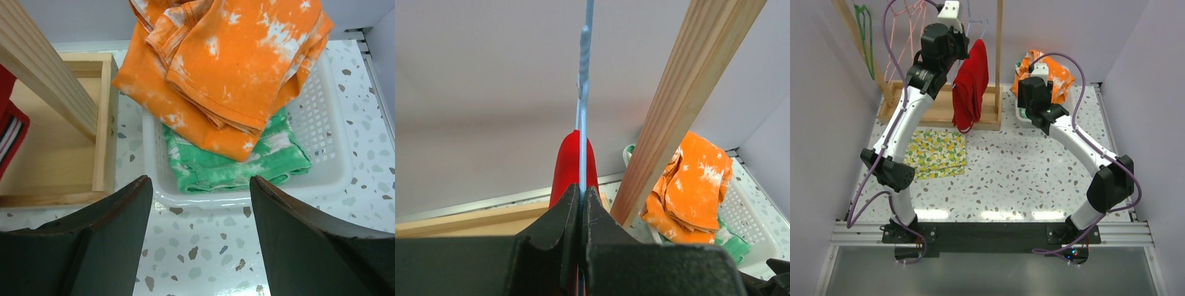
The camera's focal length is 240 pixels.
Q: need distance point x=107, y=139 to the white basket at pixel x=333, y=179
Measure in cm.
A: approx. 31.6 centimetres
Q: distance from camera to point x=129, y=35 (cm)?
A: approx. 46.5 centimetres
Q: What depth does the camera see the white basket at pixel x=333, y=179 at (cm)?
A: approx. 31.3 centimetres
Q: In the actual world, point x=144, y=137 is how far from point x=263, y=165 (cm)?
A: approx. 16.6 centimetres
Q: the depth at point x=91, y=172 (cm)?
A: approx. 37.7 centimetres
